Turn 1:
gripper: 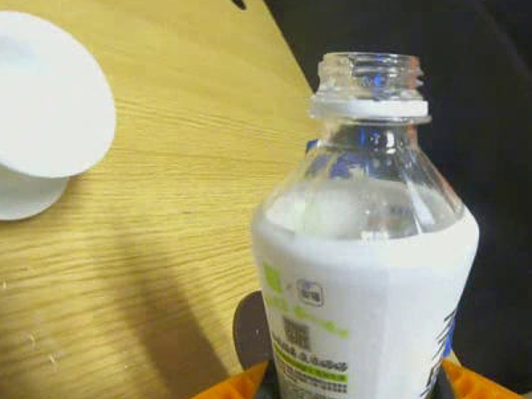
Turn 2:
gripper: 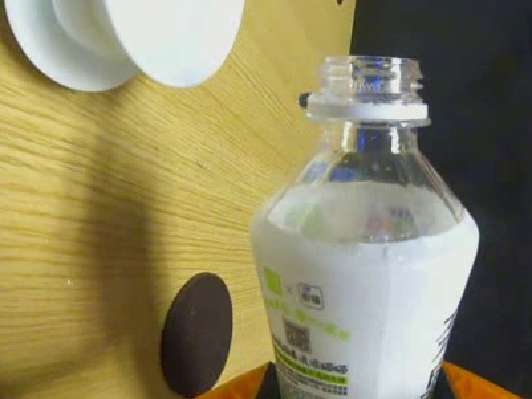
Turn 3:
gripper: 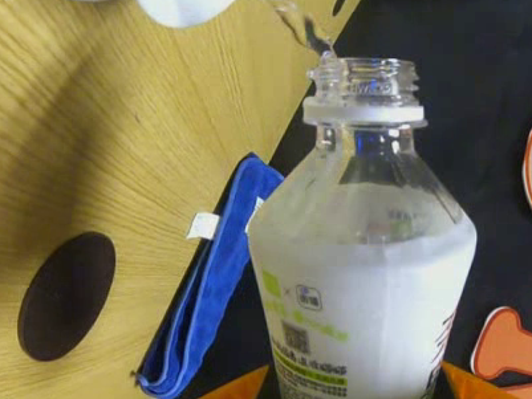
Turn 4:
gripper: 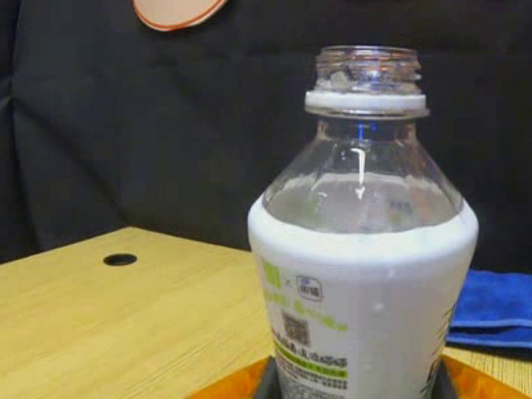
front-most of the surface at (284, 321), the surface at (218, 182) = surface at (284, 321)
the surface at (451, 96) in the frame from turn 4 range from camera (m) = 0.352
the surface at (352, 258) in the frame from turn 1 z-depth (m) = 0.077
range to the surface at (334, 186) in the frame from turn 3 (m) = 0.085
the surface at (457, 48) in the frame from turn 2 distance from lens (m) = 0.499
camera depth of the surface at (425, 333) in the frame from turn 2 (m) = 0.086
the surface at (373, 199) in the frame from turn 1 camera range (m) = 0.082
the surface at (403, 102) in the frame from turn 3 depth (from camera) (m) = 0.080
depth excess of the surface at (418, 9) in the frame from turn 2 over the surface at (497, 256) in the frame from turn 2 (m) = 0.103
